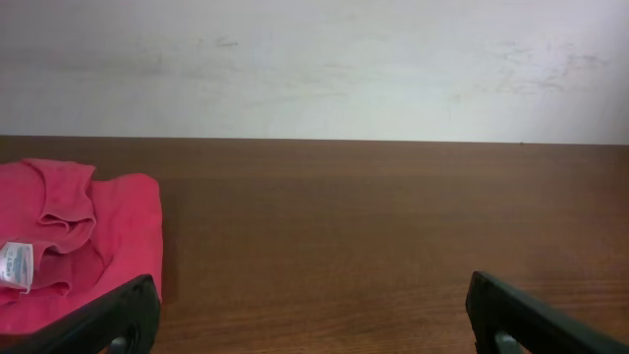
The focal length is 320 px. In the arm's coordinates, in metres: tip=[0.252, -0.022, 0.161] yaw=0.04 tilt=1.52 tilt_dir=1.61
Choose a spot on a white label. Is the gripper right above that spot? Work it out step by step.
White label: pixel (16, 254)
Where the gripper would land: below the picture
Offset right in the picture ≈ -0.230 m
Offset up in the picture ≈ 0.124 m
Picture right, in the arm's axes = (cos(yaw), sin(yaw)) = (cos(0.04), sin(0.04)) = (0.999, 0.040)
Picture up, in the arm's axes = (-sin(yaw), cos(yaw)) = (-0.040, 0.999)
Move = offset right × picture right + offset up × picture up = -0.230 × (0.999, 0.040) + 0.124 × (-0.040, 0.999) = (-0.235, 0.115) m
New position = tip + move = (0.252, -0.022) + (-0.235, 0.115) = (0.017, 0.093) m
Length of the move = √((-0.235)² + 0.115²) = 0.262 m
Lined up (within 0.02 m)? 0.262 ≥ 0.02, so no
